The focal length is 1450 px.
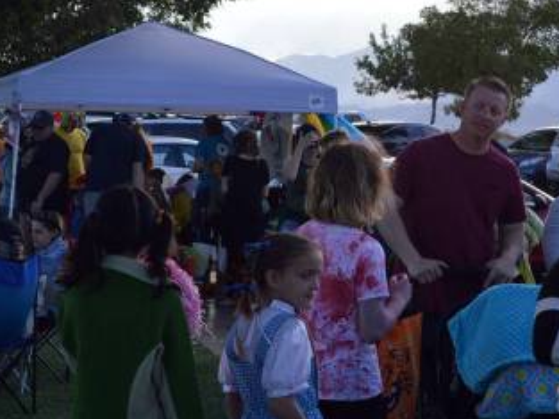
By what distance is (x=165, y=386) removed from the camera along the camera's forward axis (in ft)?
15.4

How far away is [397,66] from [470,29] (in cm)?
619

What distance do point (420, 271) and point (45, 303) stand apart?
4938 millimetres

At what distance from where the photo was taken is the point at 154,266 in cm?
468

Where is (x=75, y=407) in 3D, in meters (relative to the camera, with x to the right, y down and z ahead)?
(-0.66, 0.64, 4.77)

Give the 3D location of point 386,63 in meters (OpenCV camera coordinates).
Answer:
(5.49, -7.51, 74.15)

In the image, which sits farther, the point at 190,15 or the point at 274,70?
the point at 190,15

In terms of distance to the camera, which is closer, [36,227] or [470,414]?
[470,414]

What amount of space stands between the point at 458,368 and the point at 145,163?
9.10m

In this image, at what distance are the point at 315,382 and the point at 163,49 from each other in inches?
411

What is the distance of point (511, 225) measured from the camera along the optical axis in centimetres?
650

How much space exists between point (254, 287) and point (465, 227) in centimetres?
184

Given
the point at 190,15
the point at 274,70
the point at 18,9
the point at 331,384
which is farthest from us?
the point at 190,15

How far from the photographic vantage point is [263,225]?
14.9m

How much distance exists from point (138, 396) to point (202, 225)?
11.6m

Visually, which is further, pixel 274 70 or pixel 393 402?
pixel 274 70

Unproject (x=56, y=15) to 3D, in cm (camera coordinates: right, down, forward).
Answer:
(-373, -327, 2479)

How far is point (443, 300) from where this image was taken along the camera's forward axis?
248 inches

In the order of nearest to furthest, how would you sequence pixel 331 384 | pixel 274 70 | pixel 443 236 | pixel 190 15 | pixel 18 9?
pixel 331 384 < pixel 443 236 < pixel 274 70 < pixel 18 9 < pixel 190 15

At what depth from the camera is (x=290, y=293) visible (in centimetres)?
464

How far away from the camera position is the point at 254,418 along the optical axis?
186 inches

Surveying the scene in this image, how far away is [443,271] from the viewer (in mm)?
6236

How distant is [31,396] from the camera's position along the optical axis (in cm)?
983
